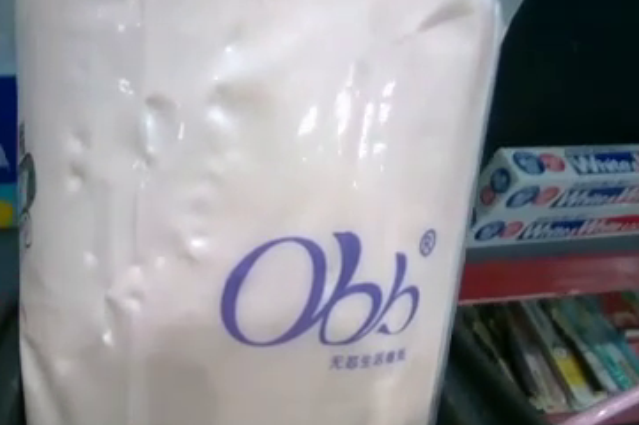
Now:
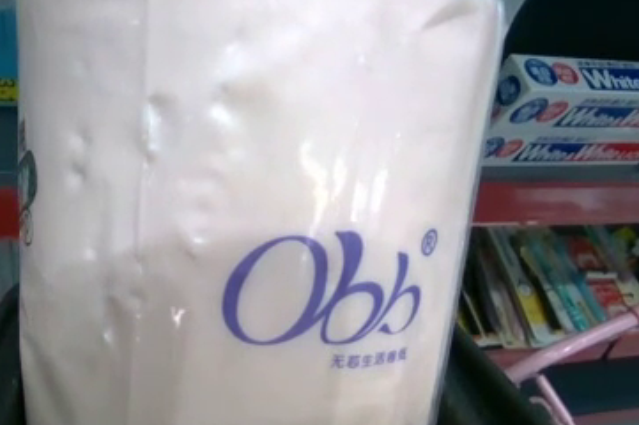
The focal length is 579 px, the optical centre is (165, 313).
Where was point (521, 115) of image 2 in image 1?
[516, 201]
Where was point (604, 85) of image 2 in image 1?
[591, 170]
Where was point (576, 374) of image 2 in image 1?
out of view
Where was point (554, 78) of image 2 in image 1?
[542, 168]
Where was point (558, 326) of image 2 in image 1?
[600, 387]
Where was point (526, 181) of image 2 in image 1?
[533, 257]
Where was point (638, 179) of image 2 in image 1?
out of view
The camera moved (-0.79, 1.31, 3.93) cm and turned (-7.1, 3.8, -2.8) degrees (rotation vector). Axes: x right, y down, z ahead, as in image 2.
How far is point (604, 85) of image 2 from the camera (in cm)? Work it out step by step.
Match in image 1: (591, 170)
Lens distortion: small
Corrected for the turn = (591, 170) rotated by (7.1, -3.8, 2.8) degrees = (556, 120)
Parallax in x = 556 - 604 = -48 px
Pixels from centre = 556 - 165 = 391 px
Depth = (focal length × move right - pixels from centre × move ahead) / parallax = (579 × (-0.79) - 391 × 3.93) / (-48) = (-457.41 - 1536.63) / (-48) = -1994.04 / (-48) = 41.5 cm
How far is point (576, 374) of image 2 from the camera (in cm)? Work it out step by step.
Match in image 1: out of view, so can't triangulate
Depth by eye ≈ 132.0 cm
